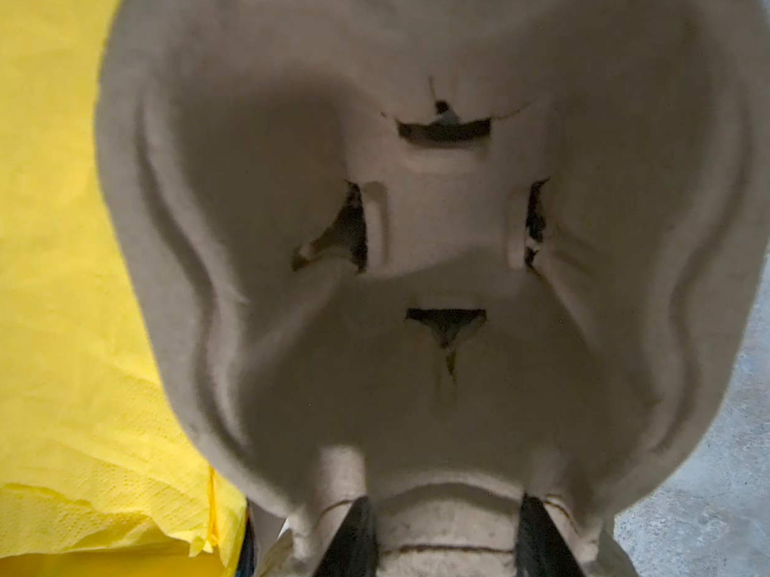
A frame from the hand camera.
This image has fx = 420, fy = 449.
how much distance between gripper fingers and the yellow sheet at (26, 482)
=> From the fingertips, the distance to the yellow sheet at (26, 482) comes to 169 mm.
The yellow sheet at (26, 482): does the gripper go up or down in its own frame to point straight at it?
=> In the end effector's frame, the vertical direction toward the yellow sheet at (26, 482) is down.
